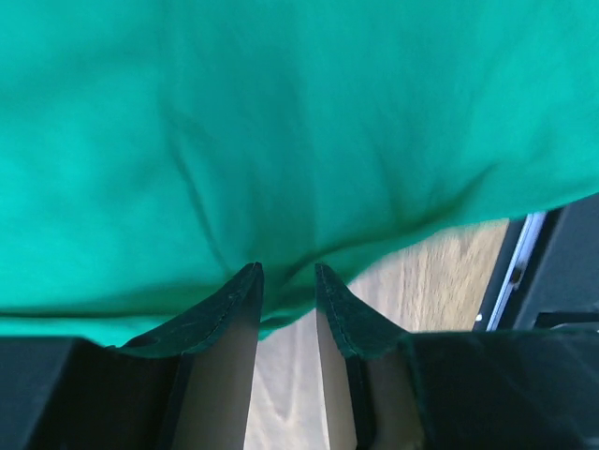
gripper lateral delta to the green cloth near (188,141):
left 34 millimeters
the green cloth near (188,141) offset from fingertips along pointing direction:
23 millimeters
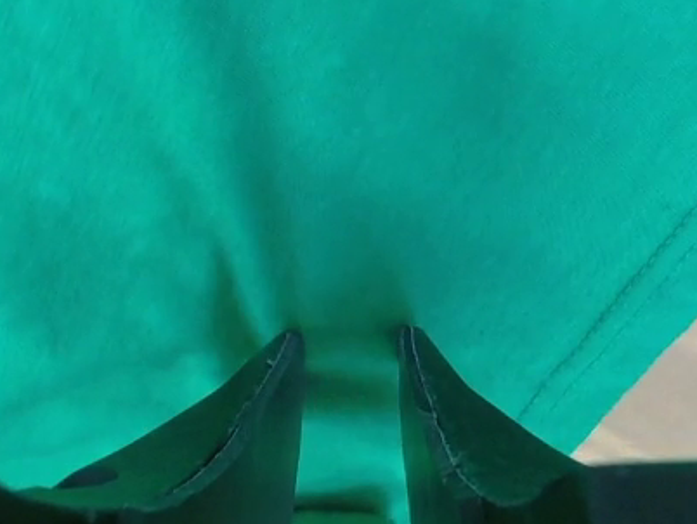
gripper lateral delta to the green cloth near (167,98):
left 32 millimeters
the green cloth near (167,98) offset from fingertips along pointing direction:
22 millimeters
